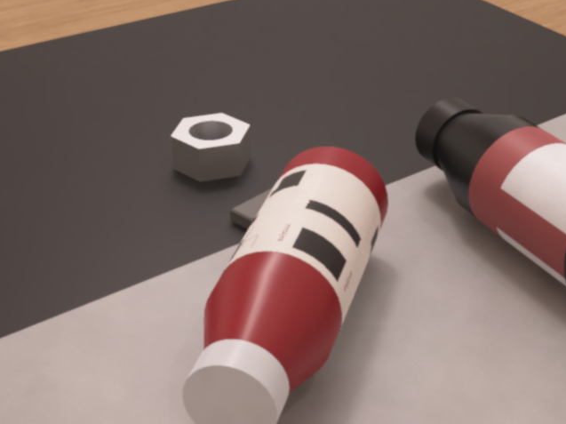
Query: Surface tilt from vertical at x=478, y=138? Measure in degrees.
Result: 52
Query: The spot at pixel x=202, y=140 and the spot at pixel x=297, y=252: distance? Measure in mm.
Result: 164
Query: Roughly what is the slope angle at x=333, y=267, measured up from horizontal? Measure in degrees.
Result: 51
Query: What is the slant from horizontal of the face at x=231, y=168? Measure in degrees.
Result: 90
